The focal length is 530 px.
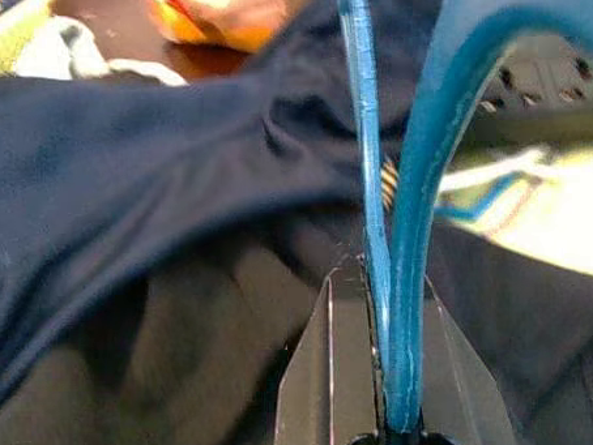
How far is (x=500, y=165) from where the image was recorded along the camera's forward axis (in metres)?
0.242

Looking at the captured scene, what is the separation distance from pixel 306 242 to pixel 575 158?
0.172m

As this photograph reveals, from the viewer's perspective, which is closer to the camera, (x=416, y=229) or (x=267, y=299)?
(x=416, y=229)

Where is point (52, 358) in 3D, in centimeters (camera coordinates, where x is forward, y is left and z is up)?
(12.1, 5.4, -3.0)

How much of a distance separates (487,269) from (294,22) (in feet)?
0.533

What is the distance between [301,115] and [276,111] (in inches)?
0.45

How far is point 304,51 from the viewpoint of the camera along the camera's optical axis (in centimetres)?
25.5

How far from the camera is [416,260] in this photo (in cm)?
6.2

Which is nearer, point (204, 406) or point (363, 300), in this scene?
point (363, 300)

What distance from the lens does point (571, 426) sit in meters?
0.164

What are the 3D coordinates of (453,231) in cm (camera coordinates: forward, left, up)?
(20.4, -6.2, -0.4)

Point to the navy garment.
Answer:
(107, 191)

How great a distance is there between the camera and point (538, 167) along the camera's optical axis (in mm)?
244

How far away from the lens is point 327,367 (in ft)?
0.228

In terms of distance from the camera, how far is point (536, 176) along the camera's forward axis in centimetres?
24.3

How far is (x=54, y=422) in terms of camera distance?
11.4cm

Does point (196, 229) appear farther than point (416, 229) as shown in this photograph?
Yes

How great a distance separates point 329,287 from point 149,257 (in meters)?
0.062

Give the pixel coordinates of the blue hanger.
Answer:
(368, 150)
